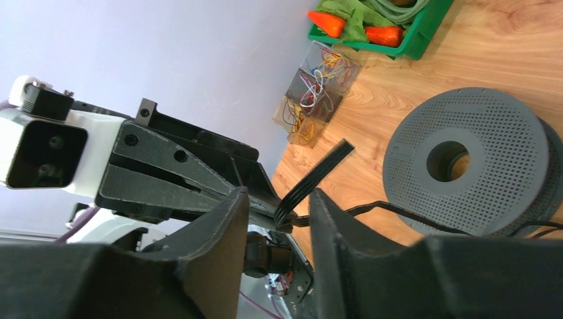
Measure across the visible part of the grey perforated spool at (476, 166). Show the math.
Real span ≈ 16.8 cm
Opposite edges: (456, 228), (501, 92)
Span in pixels = √((501 - 456)² + (228 - 92)²) = 143 px
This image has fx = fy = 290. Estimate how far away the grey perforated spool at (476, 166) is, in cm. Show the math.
Depth = focal length × real span / span in pixels = 290 × 16.8 / 143 = 34.1 cm
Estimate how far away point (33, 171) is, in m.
0.16
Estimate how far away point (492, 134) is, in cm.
32.6
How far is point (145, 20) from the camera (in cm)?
65.5
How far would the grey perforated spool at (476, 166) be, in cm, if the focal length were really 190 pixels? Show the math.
Depth = focal length × real span / span in pixels = 190 × 16.8 / 143 = 22.3 cm
